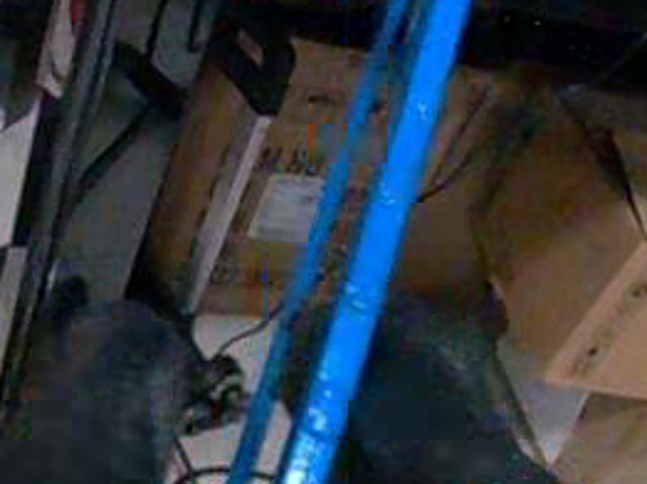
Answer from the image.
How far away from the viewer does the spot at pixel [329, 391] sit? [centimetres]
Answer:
6.6 cm.
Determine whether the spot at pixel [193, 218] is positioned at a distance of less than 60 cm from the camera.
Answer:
No.
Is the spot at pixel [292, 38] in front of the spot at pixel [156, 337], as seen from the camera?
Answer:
No.
